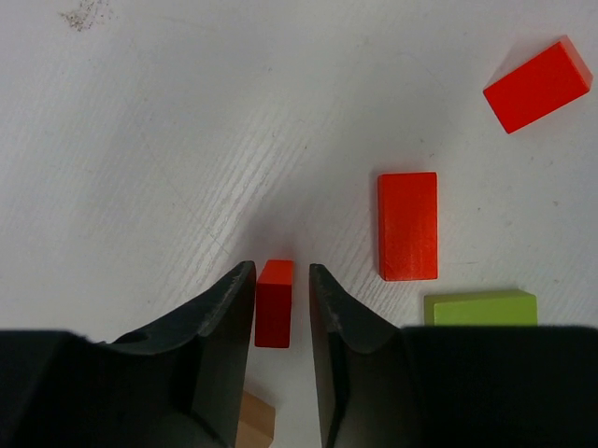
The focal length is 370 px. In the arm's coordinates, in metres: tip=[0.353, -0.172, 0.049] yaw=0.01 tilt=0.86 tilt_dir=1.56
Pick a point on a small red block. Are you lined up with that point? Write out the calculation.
Small red block: pixel (275, 282)
Where the gripper would land if lowered straight down: (281, 271)
Gap right in the image ≈ -0.002 m
Gap up in the image ≈ -0.002 m
Image right, in the arm's axes = (cos(yaw), sin(yaw)) = (cos(0.01), sin(0.01)) = (1.000, 0.010)
Image up, in the arm's axes = (-sin(yaw), cos(yaw)) = (-0.010, 1.000)
Move = gap right * image right + gap up * image up = -0.002 * (1.000, 0.010) + (-0.002) * (-0.010, 1.000) = (-0.002, -0.002) m
Goal = tip + move = (0.353, -0.172) + (-0.002, -0.002) = (0.351, -0.174) m
Distance to move = sqrt((-0.002)^2 + (-0.002)^2) = 0.003 m
Lined up (within 0.02 m)? 0.003 < 0.02, so yes
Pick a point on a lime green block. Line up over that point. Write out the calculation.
Lime green block: pixel (514, 307)
Where the gripper would land if lowered straight down: (281, 271)
Gap right in the image ≈ 0.110 m
Gap up in the image ≈ -0.019 m
Image right, in the arm's axes = (cos(yaw), sin(yaw)) = (cos(0.01), sin(0.01)) = (1.000, 0.010)
Image up, in the arm's axes = (-sin(yaw), cos(yaw)) = (-0.010, 1.000)
Move = gap right * image right + gap up * image up = 0.110 * (1.000, 0.010) + (-0.019) * (-0.010, 1.000) = (0.110, -0.018) m
Goal = tip + move = (0.353, -0.172) + (0.110, -0.018) = (0.463, -0.190) m
Distance to move = sqrt(0.110^2 + (-0.018)^2) = 0.111 m
Lined up already (within 0.02 m)? 0.111 >= 0.02, so no
